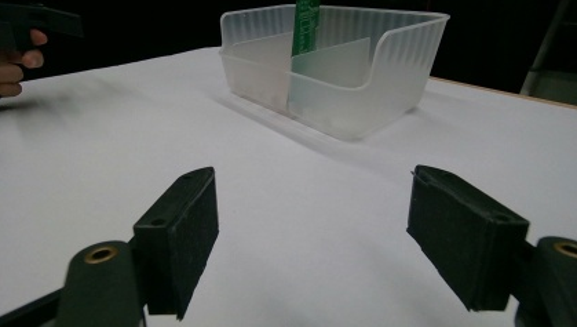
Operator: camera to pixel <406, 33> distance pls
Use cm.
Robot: 24.2 cm
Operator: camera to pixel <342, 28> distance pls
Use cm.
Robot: 37.9 cm
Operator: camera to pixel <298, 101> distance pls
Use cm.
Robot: 29.8 cm
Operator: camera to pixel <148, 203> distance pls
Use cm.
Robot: 21.6 cm
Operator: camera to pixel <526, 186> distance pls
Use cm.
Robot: 21.9 cm
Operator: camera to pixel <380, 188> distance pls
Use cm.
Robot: 22.3 cm
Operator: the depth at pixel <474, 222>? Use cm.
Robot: 7.1 cm
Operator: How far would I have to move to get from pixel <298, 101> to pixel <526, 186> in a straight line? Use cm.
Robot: 20.0 cm
